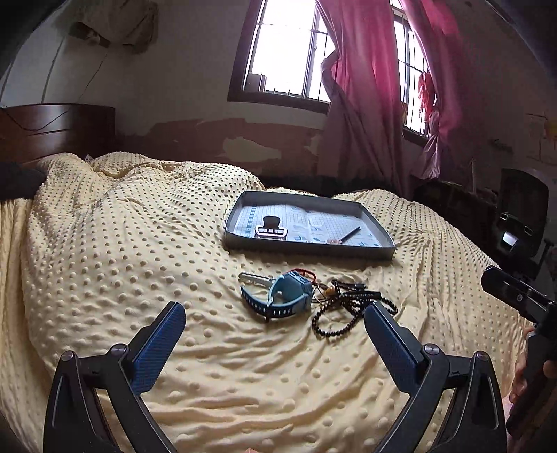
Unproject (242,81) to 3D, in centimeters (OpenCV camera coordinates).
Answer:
(-20.8, -102.4, 107.1)

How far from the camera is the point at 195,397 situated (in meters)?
0.131

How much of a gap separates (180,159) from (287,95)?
32.32 inches

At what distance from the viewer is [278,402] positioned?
137 mm

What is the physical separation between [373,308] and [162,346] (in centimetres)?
10.4

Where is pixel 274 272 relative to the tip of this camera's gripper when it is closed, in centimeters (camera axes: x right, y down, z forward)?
(0.0, 1.2, 20.7)

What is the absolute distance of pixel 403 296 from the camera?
0.965ft

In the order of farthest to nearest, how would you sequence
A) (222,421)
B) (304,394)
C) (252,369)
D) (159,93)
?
(159,93) > (252,369) > (304,394) > (222,421)

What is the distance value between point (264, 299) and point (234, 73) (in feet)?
4.622

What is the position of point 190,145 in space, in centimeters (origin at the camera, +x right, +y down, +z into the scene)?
(-55.1, -63.8, 122.5)

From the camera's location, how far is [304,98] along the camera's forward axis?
3.786 feet

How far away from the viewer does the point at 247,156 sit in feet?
4.201

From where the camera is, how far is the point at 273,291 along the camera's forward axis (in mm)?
260

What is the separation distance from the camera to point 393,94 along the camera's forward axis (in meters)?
0.945

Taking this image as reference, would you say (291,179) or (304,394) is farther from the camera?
(291,179)

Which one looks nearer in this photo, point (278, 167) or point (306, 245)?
point (306, 245)

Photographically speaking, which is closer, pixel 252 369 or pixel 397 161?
pixel 252 369

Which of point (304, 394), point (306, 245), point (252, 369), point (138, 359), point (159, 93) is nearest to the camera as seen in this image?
point (138, 359)

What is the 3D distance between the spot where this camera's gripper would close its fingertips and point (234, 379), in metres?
0.092

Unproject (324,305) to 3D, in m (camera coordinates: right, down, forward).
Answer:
(0.064, 0.080, 0.262)

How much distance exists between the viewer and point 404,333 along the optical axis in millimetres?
75

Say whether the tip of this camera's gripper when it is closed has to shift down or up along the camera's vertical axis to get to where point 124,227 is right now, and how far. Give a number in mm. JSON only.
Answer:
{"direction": "up", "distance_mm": 62}

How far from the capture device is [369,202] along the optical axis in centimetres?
67.1

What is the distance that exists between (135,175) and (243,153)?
84.1 cm

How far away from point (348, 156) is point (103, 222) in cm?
133.6

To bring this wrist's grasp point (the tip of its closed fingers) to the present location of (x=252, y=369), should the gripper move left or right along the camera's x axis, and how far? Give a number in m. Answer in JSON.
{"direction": "left", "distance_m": 0.020}

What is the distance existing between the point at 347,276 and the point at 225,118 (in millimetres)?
1257
